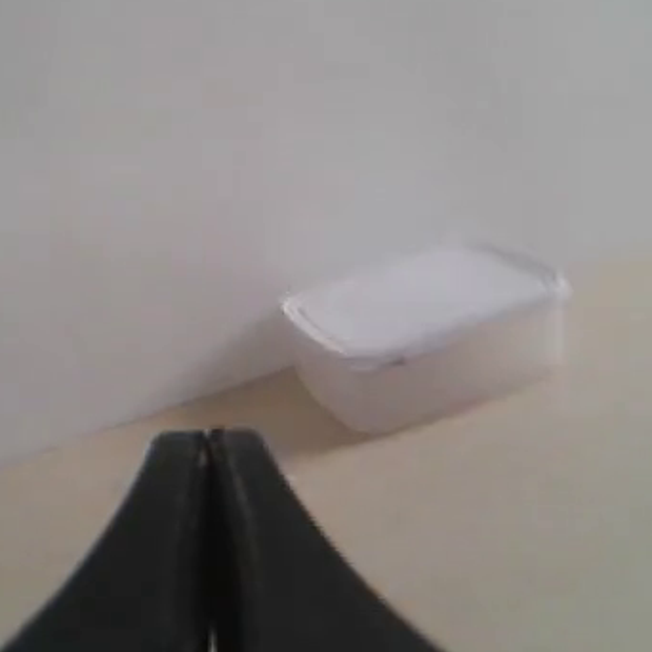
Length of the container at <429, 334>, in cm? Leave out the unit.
20.2
